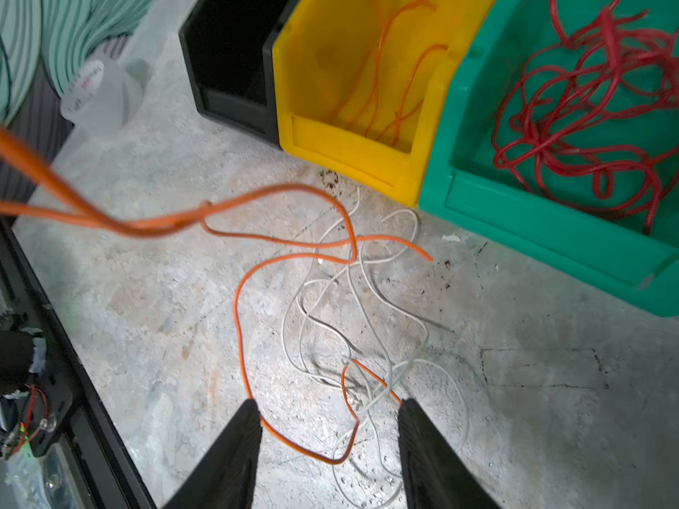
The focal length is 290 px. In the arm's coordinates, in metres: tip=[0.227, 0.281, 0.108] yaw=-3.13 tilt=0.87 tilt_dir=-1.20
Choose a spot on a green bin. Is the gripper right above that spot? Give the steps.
Green bin: pixel (659, 271)
Going straight down, the gripper lands at: (385, 384)
Error right in the picture ≈ 0.125 m
Error up in the picture ≈ 0.048 m
Picture right, in the arm's axes = (cos(yaw), sin(yaw)) = (cos(-3.13), sin(-3.13)) = (-1.000, -0.012)
Picture up, in the arm's axes = (-sin(yaw), cos(yaw)) = (0.012, -1.000)
Move = error right * picture right + error up * picture up = 0.125 * (-1.000, -0.012) + 0.048 * (0.012, -1.000) = (-0.124, -0.050) m
New position = tip + move = (0.227, 0.281) + (-0.124, -0.050) = (0.103, 0.231) m
Distance to move = sqrt((-0.124)^2 + (-0.050)^2) = 0.134 m
Lined up (within 0.02 m)? 0.134 >= 0.02, so no
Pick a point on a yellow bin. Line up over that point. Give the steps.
Yellow bin: pixel (367, 59)
Going straight down, the gripper lands at: (385, 384)
Error right in the picture ≈ 0.004 m
Error up in the picture ≈ 0.247 m
Picture right, in the arm's axes = (cos(yaw), sin(yaw)) = (cos(-3.13), sin(-3.13)) = (-1.000, -0.012)
Picture up, in the arm's axes = (-sin(yaw), cos(yaw)) = (0.012, -1.000)
Move = error right * picture right + error up * picture up = 0.004 * (-1.000, -0.012) + 0.247 * (0.012, -1.000) = (-0.001, -0.247) m
New position = tip + move = (0.227, 0.281) + (-0.001, -0.247) = (0.226, 0.034) m
Distance to move = sqrt((-0.001)^2 + (-0.247)^2) = 0.247 m
Lined up before the move (within 0.02 m)? 0.247 >= 0.02, so no
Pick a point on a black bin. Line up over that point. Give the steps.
Black bin: pixel (228, 32)
Going straight down, the gripper lands at: (385, 384)
Error right in the picture ≈ -0.118 m
Error up in the picture ≈ 0.288 m
Picture right, in the arm's axes = (cos(yaw), sin(yaw)) = (cos(-3.13), sin(-3.13)) = (-1.000, -0.012)
Picture up, in the arm's axes = (-sin(yaw), cos(yaw)) = (0.012, -1.000)
Move = error right * picture right + error up * picture up = -0.118 * (-1.000, -0.012) + 0.288 * (0.012, -1.000) = (0.121, -0.287) m
New position = tip + move = (0.227, 0.281) + (0.121, -0.287) = (0.348, -0.006) m
Distance to move = sqrt(0.121^2 + (-0.287)^2) = 0.311 m
Lined up before the move (within 0.02 m)? 0.311 >= 0.02, so no
